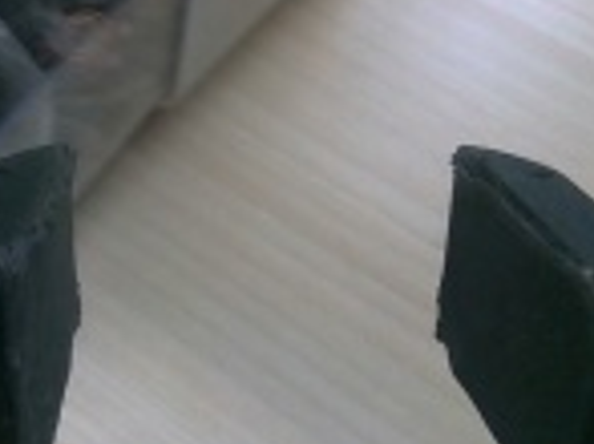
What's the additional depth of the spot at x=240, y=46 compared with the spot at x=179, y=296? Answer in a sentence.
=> The camera's distance to the spot at x=240, y=46 is greater than its distance to the spot at x=179, y=296 by 5.4 cm.
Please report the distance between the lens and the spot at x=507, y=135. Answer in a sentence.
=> From the lens, the spot at x=507, y=135 is about 29.5 cm away.
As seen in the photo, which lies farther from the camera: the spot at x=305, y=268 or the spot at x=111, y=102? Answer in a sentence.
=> Of the spot at x=305, y=268 and the spot at x=111, y=102, the one farther from the camera is the spot at x=305, y=268.
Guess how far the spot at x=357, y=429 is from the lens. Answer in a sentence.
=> Along the camera's viewing axis, the spot at x=357, y=429 is 22.8 cm out.
